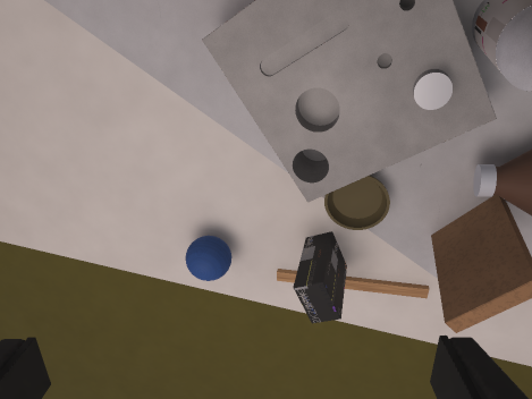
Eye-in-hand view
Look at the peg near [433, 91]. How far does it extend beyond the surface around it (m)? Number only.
0.010

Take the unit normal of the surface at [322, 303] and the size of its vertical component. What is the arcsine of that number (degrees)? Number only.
90

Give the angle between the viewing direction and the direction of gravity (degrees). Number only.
33

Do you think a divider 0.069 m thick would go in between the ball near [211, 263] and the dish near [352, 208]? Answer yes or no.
yes

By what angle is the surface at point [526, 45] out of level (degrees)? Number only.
69

